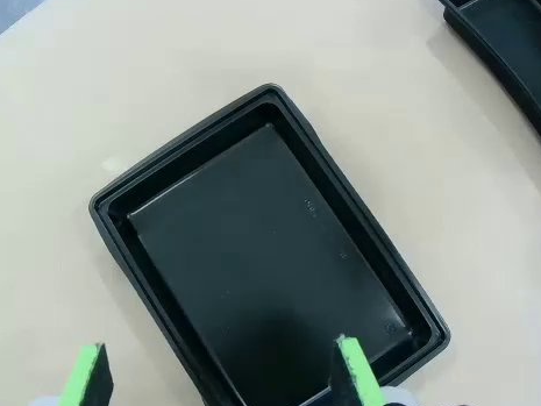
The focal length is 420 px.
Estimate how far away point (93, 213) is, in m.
0.244
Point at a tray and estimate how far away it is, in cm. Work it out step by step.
Position in the image: (246, 241)
Edges: (168, 340), (364, 208)
Span in the image = sqrt((364 - 168)^2 + (340 - 208)^2) = 236 px
Actual span ≈ 13.2 cm
Depth = focal length * actual span / span in the image = 420 * 13.2 / 236 = 23.5 cm
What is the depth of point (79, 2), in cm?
31.4
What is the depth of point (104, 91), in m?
0.295
